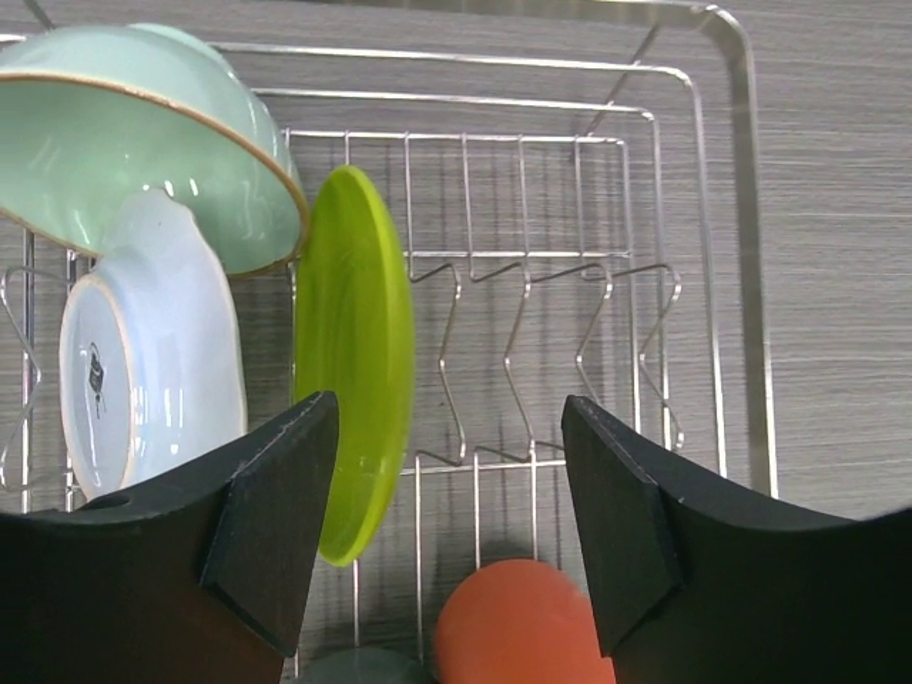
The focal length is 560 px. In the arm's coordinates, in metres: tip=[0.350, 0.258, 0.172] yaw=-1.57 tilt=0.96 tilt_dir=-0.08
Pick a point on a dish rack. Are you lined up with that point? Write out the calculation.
Dish rack: at (572, 198)
Going straight down, the gripper lands at: (422, 398)
Gap right in the image ≈ 0.085 m
Gap up in the image ≈ 0.114 m
Image right, in the arm's axes = (cos(yaw), sin(yaw)) = (cos(-1.57), sin(-1.57)) = (0.001, -1.000)
Image up, in the arm's axes = (-sin(yaw), cos(yaw)) = (1.000, 0.001)
Move = gap right * image right + gap up * image up = 0.085 * (0.001, -1.000) + 0.114 * (1.000, 0.001) = (0.114, -0.085) m
Target = tip + move = (0.350, 0.258) + (0.114, -0.085) = (0.464, 0.173) m
Length of the move = sqrt(0.114^2 + (-0.085)^2) = 0.142 m
Lined up (within 0.02 m)? 0.142 >= 0.02, so no
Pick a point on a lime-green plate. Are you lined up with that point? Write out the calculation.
Lime-green plate: at (352, 309)
Going straight down, the gripper lands at: (422, 398)
Gap right in the image ≈ -0.030 m
Gap up in the image ≈ 0.033 m
Image right, in the arm's axes = (cos(yaw), sin(yaw)) = (cos(-1.57), sin(-1.57)) = (0.001, -1.000)
Image up, in the arm's axes = (-sin(yaw), cos(yaw)) = (1.000, 0.001)
Move = gap right * image right + gap up * image up = -0.030 * (0.001, -1.000) + 0.033 * (1.000, 0.001) = (0.033, 0.030) m
Target = tip + move = (0.350, 0.258) + (0.033, 0.030) = (0.383, 0.288) m
Length of the move = sqrt(0.033^2 + 0.030^2) = 0.045 m
Lined up (within 0.02 m)? 0.045 >= 0.02, so no
